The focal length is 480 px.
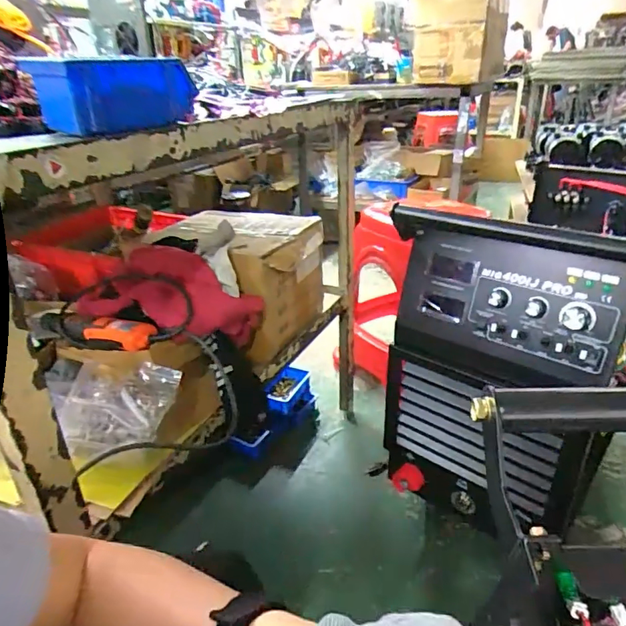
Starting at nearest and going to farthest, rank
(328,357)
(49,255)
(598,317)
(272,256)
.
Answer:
(598,317), (272,256), (49,255), (328,357)

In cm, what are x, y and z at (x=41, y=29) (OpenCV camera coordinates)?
(-68.0, -71.2, 119.6)

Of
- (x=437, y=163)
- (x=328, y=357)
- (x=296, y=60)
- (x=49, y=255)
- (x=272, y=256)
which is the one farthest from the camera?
(x=296, y=60)

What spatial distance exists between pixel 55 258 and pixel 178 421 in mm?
525

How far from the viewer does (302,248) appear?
2.809 ft

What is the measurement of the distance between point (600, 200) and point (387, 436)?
2.332 feet

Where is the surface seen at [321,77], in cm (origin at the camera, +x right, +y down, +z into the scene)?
(3.6, -106.4, 216.2)

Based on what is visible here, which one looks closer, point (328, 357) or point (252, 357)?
point (252, 357)

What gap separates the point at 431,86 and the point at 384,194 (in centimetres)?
49.9

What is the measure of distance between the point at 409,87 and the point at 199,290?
1595 mm

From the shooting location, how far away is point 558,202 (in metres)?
1.117

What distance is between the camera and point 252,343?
0.836 metres

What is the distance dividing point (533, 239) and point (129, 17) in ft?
5.462

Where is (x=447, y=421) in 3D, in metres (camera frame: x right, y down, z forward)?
(0.215, 0.174, 0.765)

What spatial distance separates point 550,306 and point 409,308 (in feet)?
0.676

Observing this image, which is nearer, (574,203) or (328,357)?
(574,203)

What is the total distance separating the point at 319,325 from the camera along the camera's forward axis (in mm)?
954

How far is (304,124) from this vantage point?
79.3cm

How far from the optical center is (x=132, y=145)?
47.1cm

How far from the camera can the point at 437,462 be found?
80.2 cm

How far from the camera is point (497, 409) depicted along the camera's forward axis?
0.904 ft

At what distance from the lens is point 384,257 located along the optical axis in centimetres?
120.4

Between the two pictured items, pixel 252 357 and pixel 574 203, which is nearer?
pixel 252 357
